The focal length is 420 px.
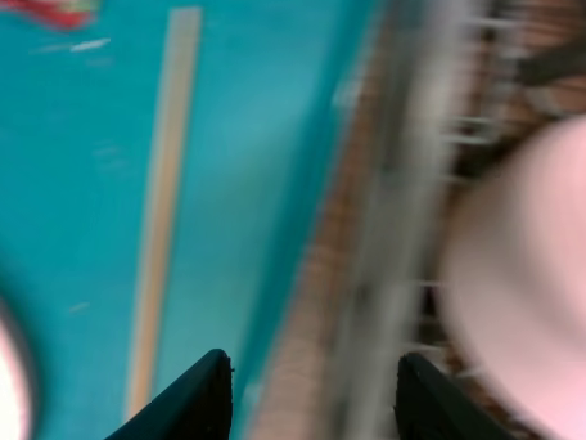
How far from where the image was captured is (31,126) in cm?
22.1

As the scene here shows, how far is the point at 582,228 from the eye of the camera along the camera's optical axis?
111 mm

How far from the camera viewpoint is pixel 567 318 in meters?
0.113

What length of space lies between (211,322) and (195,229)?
0.052m

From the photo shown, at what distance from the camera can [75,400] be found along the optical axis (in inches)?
9.76

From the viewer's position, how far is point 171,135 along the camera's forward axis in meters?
0.215

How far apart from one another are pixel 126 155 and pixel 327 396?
0.548ft

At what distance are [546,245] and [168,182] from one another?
17.4 cm

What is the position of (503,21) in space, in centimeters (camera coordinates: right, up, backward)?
(9.5, 8.9, -18.2)

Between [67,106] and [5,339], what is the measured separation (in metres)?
0.132

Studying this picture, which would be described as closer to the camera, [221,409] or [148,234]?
[221,409]

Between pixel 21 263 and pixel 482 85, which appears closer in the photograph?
pixel 482 85

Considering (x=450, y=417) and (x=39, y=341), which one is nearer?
(x=450, y=417)

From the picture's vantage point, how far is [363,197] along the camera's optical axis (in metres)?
0.212

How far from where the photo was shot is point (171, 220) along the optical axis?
22.3 centimetres

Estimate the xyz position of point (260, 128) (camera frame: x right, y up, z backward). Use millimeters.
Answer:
(-16, 46, -209)

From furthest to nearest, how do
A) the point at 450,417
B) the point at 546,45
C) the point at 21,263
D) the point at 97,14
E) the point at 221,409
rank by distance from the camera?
the point at 21,263, the point at 97,14, the point at 546,45, the point at 221,409, the point at 450,417

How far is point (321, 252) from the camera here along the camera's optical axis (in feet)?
0.719

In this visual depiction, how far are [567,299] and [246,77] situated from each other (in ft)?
0.540

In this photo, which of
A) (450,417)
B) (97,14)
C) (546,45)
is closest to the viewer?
(450,417)

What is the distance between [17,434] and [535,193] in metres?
0.295

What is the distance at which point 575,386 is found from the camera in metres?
0.118

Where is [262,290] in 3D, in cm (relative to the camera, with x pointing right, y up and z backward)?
(-1.6, -3.7, -22.5)
